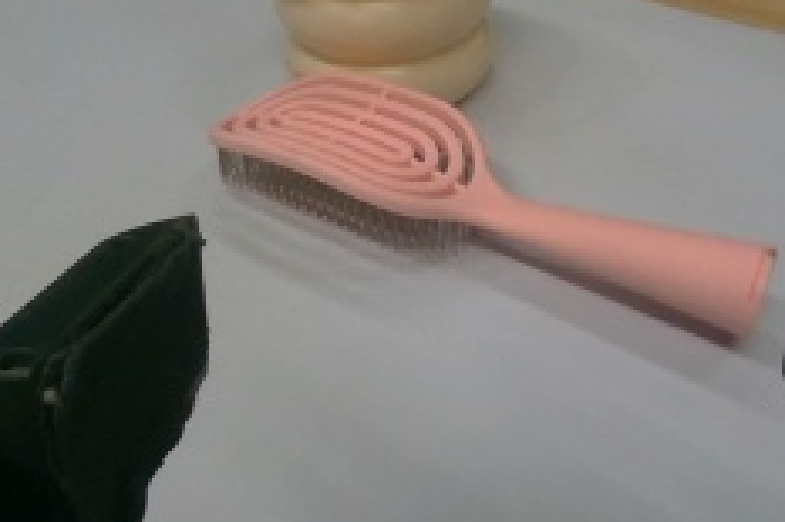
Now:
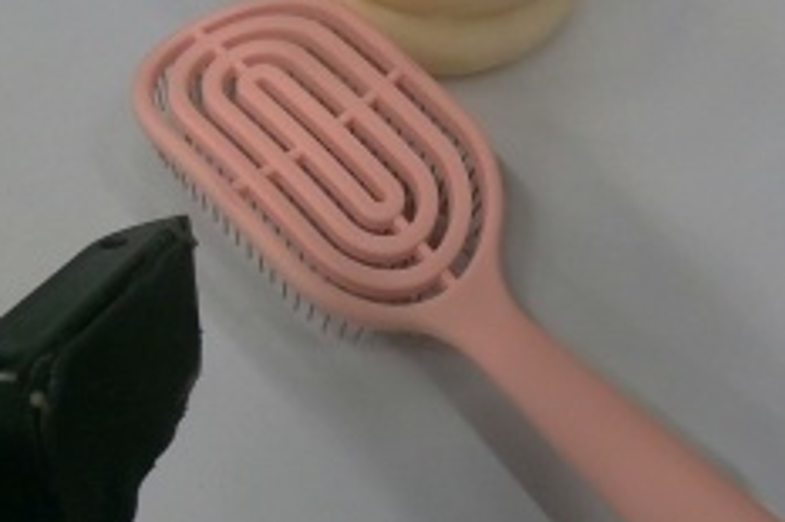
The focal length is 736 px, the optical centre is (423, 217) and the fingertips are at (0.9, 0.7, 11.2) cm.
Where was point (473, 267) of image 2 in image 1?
[474, 180]
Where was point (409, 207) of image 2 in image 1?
[418, 153]
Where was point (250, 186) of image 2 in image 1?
[311, 153]
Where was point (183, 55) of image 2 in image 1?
[238, 120]
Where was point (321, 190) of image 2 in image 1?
[355, 151]
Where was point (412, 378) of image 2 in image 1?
[455, 277]
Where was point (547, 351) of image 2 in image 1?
[542, 207]
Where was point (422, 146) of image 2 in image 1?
[417, 123]
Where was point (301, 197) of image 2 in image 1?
[344, 155]
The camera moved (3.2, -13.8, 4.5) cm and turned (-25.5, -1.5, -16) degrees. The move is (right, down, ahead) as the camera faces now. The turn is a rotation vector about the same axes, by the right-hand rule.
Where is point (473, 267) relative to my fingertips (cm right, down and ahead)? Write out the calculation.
In image 1: (474, 180)
Lens distortion: small
Corrected for the turn = (474, 180) rotated by (25.5, 1.5, 16) degrees = (561, -154)
Shift in y = -154 - 267 = -421 px
Pixels from centre = -154 - 217 = -371 px
Depth = (focal length * move down - pixels from centre * move ahead) / shift = (736 * (-13.8) - (-371) * 4.5) / (-421) = (-10156.8 - (-1669.5)) / (-421) = -8487.3 / (-421) = 20.2 cm
Right of the camera = (x - centre x) * depth / focal length = (473 - 423) * 20.2 / 736 = 1.4 cm
Down from the camera = (y - centre y) * depth / focal length = (267 - 217) * 20.2 / 736 = 1.4 cm
From the fingertips = (right, down, depth) - fingertips = (1.4, 1.4, 20.2) - (0.9, 0.7, 11.2) = (0.5, 0.7, 9.0) cm
Between the fingers? no
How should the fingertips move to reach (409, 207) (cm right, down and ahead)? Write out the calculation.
In image 1: (418, 153)
Lens distortion: small
Corrected for the turn = (418, 153) rotated by (25.5, 1.5, 16) degrees = (510, -207)
Shift in y = -207 - 207 = -414 px
Pixels from centre = -207 - 217 = -424 px
Depth = (focal length * move down - pixels from centre * move ahead) / shift = (736 * (-13.8) - (-424) * 4.5) / (-414) = (-10156.8 - (-1908)) / (-414) = -8248.8 / (-414) = 19.9 cm
Right of the camera = (x - centre x) * depth / focal length = (409 - 423) * 19.9 / 736 = -0.4 cm
Down from the camera = (y - centre y) * depth / focal length = (207 - 217) * 19.9 / 736 = -0.3 cm
From the fingertips = (right, down, depth) - fingertips = (-0.4, -0.3, 19.9) - (0.9, 0.7, 11.2) = (-1.3, -1.0, 8.7) cm
Between the fingers? no
